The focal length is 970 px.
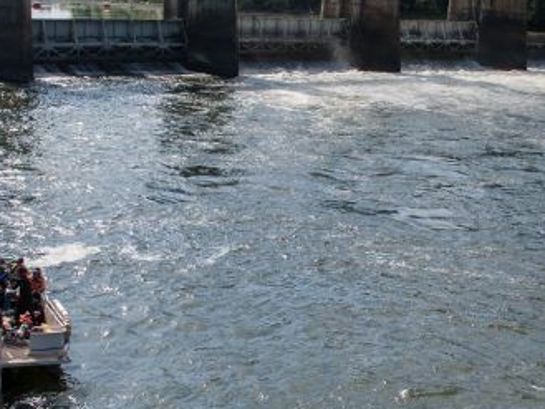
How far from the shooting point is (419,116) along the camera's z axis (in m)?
39.3

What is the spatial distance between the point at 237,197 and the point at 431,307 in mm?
8348

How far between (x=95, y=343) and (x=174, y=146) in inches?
612

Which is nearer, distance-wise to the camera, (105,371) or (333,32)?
(105,371)

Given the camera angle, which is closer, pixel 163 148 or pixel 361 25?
pixel 163 148

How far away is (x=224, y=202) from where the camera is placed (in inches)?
939

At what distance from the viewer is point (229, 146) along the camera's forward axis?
30802 millimetres

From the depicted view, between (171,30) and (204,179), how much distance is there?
23.9 metres

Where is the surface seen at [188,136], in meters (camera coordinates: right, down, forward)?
(-2.78, -2.24, 32.00)

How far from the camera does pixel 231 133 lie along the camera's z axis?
108 feet

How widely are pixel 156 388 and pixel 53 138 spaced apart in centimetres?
1806

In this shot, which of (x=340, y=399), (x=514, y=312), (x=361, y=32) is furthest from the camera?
(x=361, y=32)

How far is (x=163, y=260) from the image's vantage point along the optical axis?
63.2 ft

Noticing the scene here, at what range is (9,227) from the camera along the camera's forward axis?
2093 cm

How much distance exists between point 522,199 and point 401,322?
1064 cm

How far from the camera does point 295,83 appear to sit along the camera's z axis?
47366mm

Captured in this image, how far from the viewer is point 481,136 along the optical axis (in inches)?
1399

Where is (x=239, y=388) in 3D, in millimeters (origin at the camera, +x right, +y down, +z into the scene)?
(-476, 2642, 14047)

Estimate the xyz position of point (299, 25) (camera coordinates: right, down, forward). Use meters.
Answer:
(1.46, -9.88, 53.43)

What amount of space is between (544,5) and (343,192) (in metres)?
55.0

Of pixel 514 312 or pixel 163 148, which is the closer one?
pixel 514 312

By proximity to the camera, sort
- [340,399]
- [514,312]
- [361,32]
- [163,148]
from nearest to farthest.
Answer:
[340,399] < [514,312] < [163,148] < [361,32]

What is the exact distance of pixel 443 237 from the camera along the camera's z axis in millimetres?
21752
